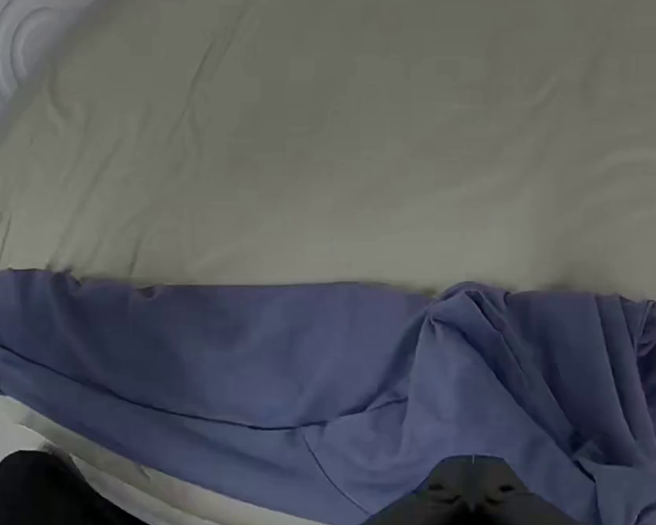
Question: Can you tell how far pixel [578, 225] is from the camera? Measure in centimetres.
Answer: About 26.2 cm.

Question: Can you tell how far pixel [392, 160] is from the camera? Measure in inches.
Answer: Estimated at 13.7 in.

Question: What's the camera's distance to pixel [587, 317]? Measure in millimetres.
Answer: 198 mm.

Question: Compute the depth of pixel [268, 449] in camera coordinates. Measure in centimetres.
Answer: Its depth is about 27.9 cm.

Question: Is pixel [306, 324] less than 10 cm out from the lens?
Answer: No.

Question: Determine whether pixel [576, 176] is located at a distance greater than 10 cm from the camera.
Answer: Yes.

